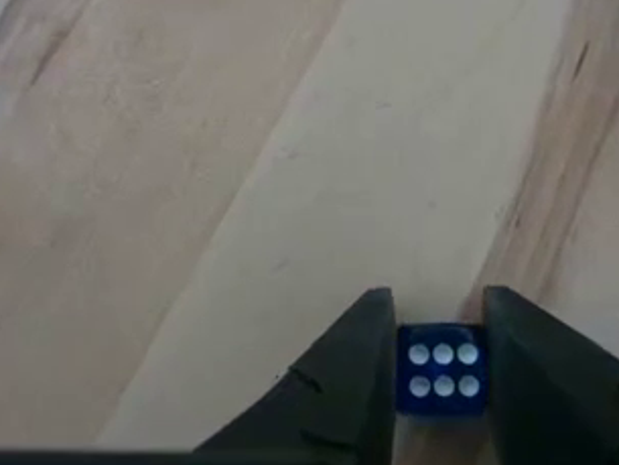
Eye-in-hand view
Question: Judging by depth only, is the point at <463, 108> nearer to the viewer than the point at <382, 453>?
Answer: no

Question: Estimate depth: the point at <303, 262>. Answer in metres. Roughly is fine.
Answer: ~0.11 m

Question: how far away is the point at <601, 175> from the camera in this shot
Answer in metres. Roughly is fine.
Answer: ~0.11 m

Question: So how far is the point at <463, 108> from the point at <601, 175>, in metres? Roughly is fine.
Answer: ~0.03 m

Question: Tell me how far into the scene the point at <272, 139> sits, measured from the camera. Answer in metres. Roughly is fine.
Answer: ~0.12 m

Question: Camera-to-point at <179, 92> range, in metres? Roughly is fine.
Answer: ~0.12 m

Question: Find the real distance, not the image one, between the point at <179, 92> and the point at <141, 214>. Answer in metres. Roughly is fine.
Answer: ~0.02 m

